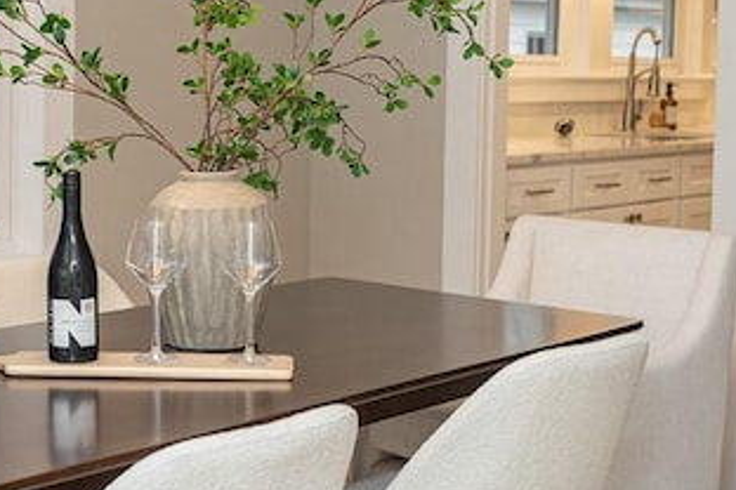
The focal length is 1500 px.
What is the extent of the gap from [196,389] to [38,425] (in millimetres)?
309

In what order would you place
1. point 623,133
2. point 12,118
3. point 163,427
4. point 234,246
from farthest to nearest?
point 623,133, point 12,118, point 234,246, point 163,427

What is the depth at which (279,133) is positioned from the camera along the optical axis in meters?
4.91

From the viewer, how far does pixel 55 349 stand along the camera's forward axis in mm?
2378

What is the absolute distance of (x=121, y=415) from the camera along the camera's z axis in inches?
83.0

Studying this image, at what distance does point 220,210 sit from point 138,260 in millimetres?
160

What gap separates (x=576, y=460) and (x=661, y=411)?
743mm

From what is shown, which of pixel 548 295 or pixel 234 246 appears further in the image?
pixel 548 295

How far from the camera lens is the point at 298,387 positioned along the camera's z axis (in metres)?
2.31

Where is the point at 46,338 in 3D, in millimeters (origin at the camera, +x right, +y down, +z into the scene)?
(-562, 164, 2607)

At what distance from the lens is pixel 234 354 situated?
2.48m

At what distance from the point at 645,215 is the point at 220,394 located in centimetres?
394

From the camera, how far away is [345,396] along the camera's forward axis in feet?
7.40

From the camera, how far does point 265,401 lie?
2.21 m

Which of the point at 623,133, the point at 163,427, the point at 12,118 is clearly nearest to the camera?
the point at 163,427

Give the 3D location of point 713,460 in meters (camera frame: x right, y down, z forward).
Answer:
(0.71, 0.45, 3.24)

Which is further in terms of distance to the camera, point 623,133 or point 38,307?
point 623,133

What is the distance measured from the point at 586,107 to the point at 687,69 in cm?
84

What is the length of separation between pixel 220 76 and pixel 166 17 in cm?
190

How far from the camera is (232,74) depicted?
8.13 feet

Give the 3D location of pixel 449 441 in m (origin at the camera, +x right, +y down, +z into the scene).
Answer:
(0.11, 0.28, 2.18)

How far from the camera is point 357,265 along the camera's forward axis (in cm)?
499

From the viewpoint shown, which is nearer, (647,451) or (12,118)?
(647,451)
